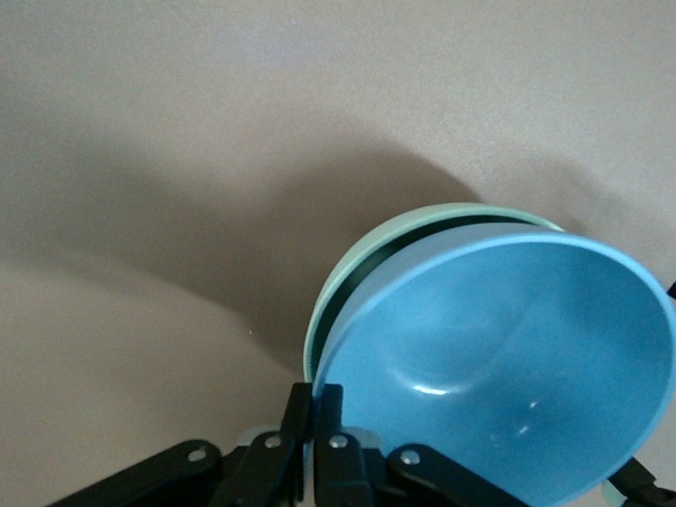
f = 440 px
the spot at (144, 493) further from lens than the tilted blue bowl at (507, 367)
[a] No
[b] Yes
[a] No

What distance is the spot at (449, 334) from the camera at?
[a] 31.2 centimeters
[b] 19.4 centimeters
[b] 19.4 centimeters

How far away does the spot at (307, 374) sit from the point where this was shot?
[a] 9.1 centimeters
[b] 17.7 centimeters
[b] 17.7 centimeters

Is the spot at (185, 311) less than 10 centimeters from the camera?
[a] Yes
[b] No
[b] No

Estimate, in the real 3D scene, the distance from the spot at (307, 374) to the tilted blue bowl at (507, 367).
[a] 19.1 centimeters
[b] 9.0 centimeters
[b] 9.0 centimeters

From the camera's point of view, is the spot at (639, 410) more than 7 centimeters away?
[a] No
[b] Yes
[b] Yes

